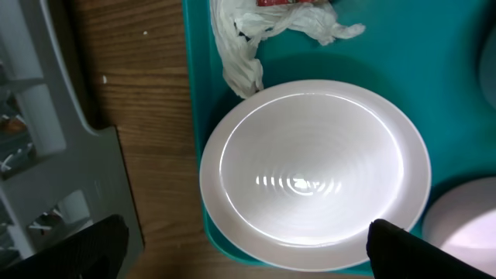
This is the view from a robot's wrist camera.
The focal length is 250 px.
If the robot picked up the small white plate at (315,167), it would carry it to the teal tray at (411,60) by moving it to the right in the frame.
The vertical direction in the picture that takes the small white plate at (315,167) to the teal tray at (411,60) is up.
